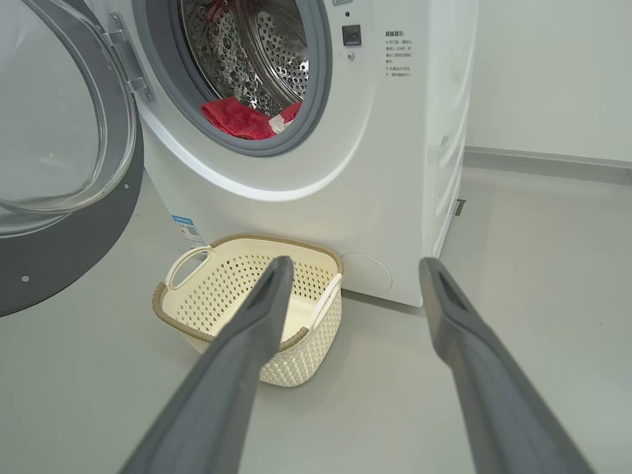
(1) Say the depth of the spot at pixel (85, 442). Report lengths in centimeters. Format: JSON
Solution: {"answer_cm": 50.7}
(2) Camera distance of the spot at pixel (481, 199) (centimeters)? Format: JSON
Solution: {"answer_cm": 87.6}
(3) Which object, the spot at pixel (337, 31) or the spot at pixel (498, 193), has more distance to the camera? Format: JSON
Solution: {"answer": "spot at pixel (498, 193)"}
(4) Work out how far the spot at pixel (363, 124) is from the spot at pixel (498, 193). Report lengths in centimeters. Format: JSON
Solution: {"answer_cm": 63.9}
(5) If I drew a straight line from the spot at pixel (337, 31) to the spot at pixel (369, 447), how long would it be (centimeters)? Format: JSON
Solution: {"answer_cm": 54.0}
